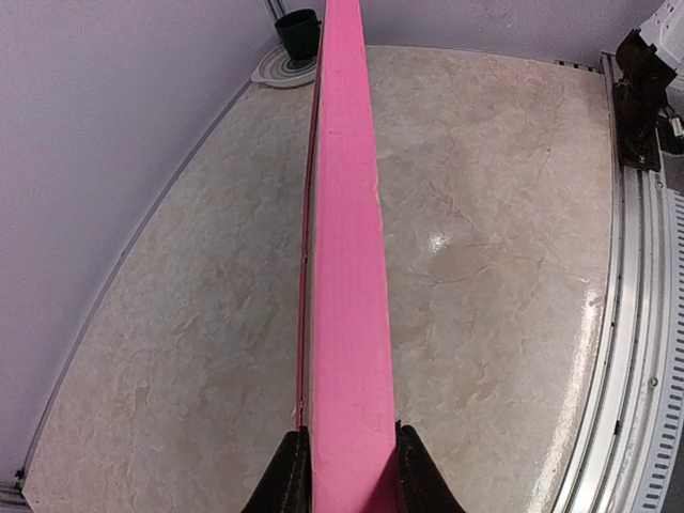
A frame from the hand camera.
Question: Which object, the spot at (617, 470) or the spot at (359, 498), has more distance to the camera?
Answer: the spot at (617, 470)

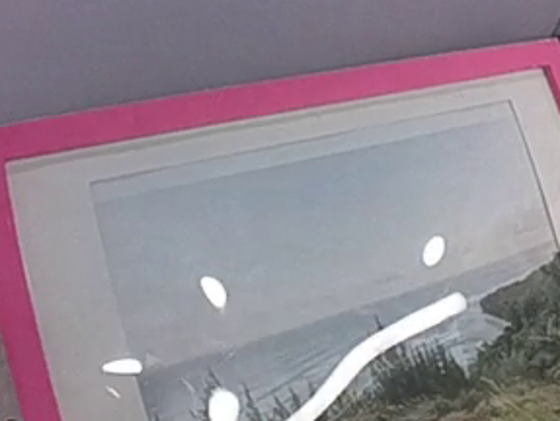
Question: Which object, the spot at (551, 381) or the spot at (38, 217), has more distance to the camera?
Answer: the spot at (551, 381)

